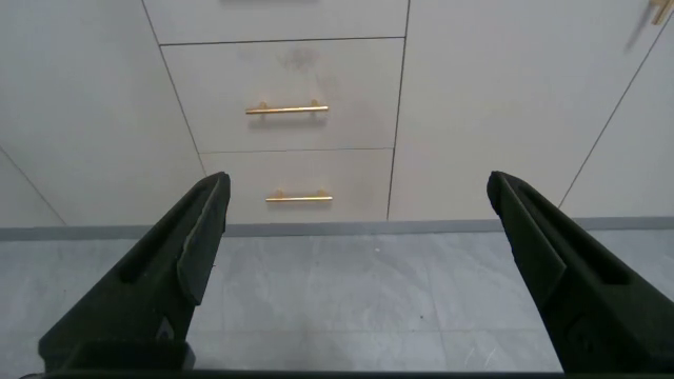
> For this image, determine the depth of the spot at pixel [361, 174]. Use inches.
About 31.7 in.
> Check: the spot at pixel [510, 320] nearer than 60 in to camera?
Yes
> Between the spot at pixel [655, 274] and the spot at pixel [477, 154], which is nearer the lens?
It's the spot at pixel [477, 154].
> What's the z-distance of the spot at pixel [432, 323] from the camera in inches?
I'd say 32.0 in.
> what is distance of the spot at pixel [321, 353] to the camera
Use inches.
Approximately 30.8 in.
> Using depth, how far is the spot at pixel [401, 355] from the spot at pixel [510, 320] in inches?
10.8 in or so.
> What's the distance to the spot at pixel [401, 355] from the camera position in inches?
Somewhere near 30.5 in.
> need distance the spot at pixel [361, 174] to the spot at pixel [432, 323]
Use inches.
Roughly 15.4 in in a straight line.
